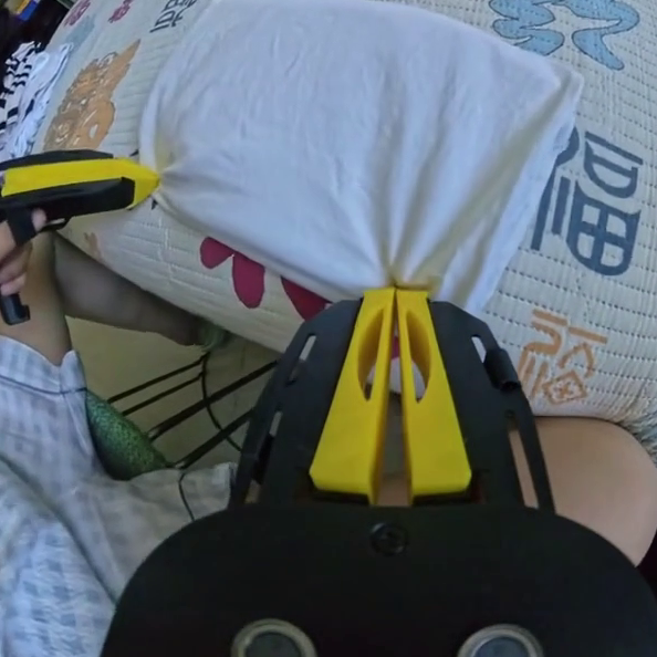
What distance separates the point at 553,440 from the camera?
0.18 m

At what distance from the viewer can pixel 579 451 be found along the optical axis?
0.16 metres

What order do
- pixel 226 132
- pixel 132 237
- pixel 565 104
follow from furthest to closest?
pixel 132 237
pixel 226 132
pixel 565 104

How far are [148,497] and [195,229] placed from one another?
258mm

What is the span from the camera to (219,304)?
0.28m

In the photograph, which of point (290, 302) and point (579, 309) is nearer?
point (579, 309)

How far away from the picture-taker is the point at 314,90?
0.19 meters

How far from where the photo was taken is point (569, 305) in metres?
0.17

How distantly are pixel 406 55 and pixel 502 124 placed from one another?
0.09 metres

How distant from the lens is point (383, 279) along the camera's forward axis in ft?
0.66

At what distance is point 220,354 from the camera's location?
98.7 cm

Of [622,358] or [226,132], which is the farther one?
[226,132]

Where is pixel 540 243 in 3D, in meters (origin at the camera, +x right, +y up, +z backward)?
(0.140, 0.056, -0.169)

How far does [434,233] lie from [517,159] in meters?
0.08

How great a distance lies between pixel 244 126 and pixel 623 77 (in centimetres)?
32.3

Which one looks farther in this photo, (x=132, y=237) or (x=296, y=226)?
(x=132, y=237)

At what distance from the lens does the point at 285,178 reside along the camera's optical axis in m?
0.21

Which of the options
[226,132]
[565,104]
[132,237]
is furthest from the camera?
[132,237]

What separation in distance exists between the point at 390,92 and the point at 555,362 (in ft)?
0.75

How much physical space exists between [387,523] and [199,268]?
0.27 meters

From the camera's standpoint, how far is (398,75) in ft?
0.55

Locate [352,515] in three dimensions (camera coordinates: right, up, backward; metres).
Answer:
(0.003, -0.034, -0.052)

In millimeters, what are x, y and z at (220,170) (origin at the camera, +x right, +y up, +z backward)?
(-92, 124, -228)
